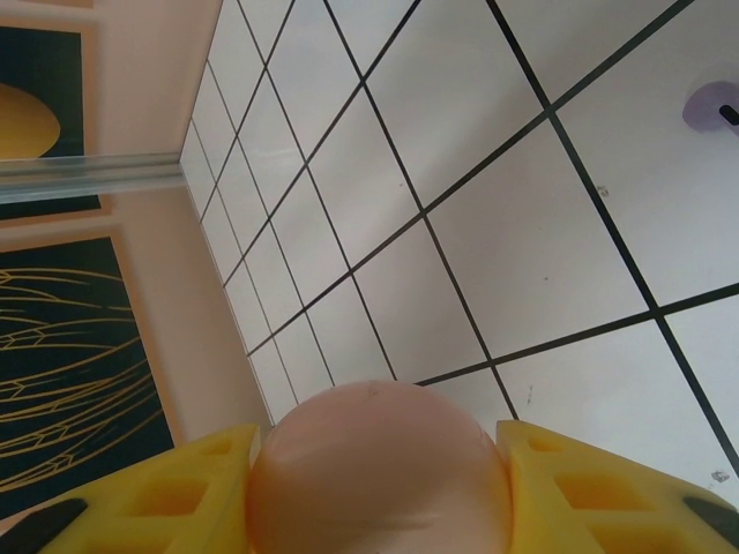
How far back from the lens is point (364,282)? -> Approximately 35.5 centimetres.
Estimate the distance from the camera to point (280,266). -> Approximately 46.9 centimetres.
Point (35,496) and point (692,463): distance? -> Approximately 62.8 centimetres.
Quick one: depth of point (692,463)? -> Approximately 19.2 centimetres.
Determine whether point (35,496) is positioned farther from the camera than point (611,69). Return a boolean. -> True
Can you tell me which is farther away, point (168,403) or point (416,485)? -> Point (168,403).
Any idea how far point (416,485) is from point (611,69)? -> Approximately 18.4 centimetres.
Now find how far point (168,403) is from point (364,282). -> Approximately 39.9 centimetres.
